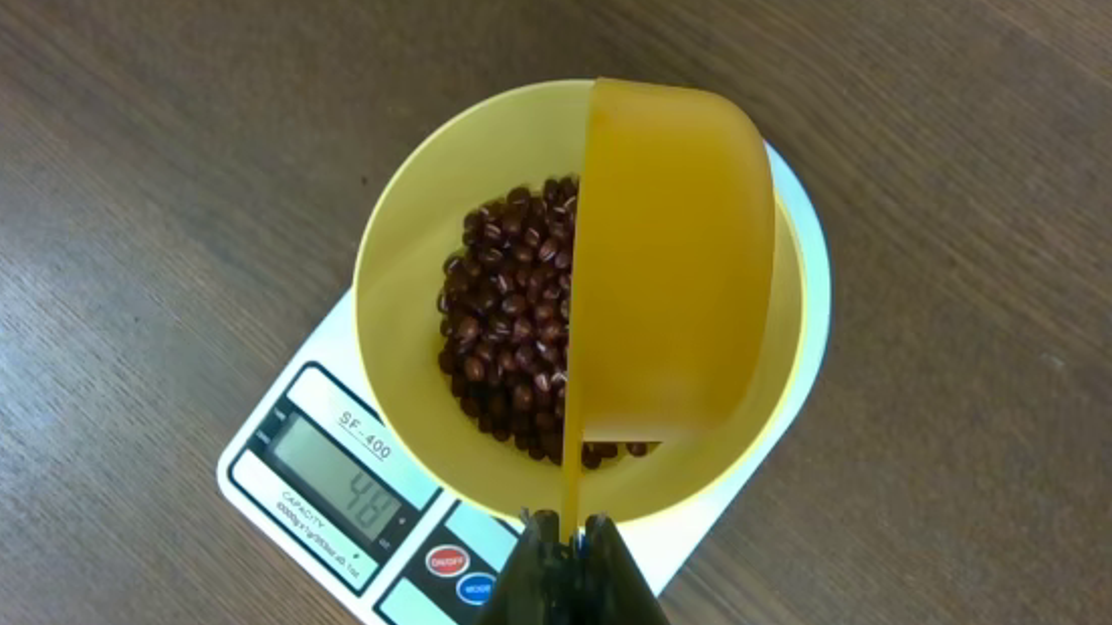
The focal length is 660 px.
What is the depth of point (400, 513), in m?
0.23
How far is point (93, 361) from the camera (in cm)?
26.4
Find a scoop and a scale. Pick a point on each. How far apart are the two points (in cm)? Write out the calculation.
Scoop: pixel (673, 251), depth ≈ 10.1 cm
Scale: pixel (394, 543), depth ≈ 23.0 cm
Offset in the image plane ≈ 12.1 cm
Depth offset = 23.0 - 10.1 = 12.9 cm
Distance = √(offset in the image plane² + depth offset²) = √(12.1² + 12.9²) = 17.7 cm
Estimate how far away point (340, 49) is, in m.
0.28
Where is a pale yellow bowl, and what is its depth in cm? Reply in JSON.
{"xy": [511, 144], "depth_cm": 19.7}
